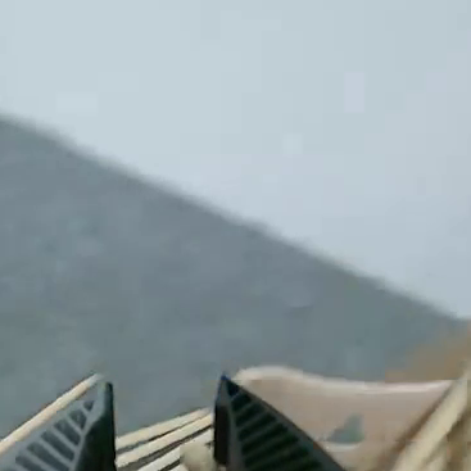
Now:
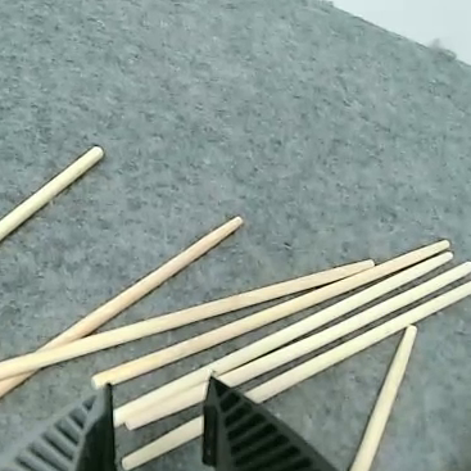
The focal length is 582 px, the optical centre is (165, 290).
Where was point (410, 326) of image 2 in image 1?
out of view
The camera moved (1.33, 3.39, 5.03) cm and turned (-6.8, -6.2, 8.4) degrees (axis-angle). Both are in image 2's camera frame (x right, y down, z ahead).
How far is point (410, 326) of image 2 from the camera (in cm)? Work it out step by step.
Same point in image 1: out of view, so can't triangulate
Depth ≈ 20.1 cm
